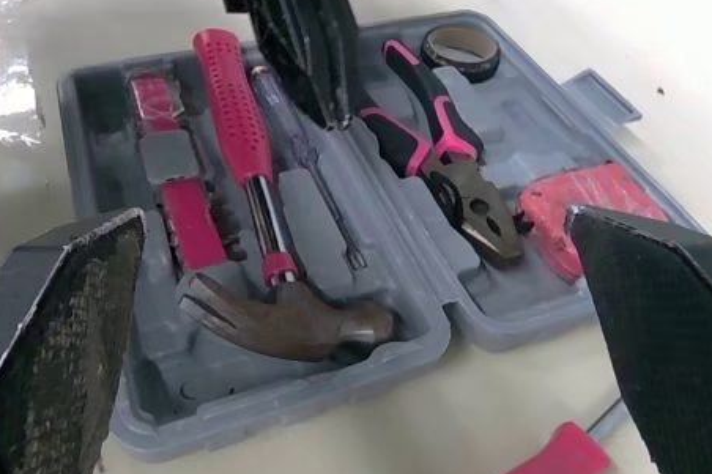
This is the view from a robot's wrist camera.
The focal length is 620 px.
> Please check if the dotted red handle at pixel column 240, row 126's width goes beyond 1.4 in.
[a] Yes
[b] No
[b] No
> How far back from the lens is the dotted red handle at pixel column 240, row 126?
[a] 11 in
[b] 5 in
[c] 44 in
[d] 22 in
[a] 11 in
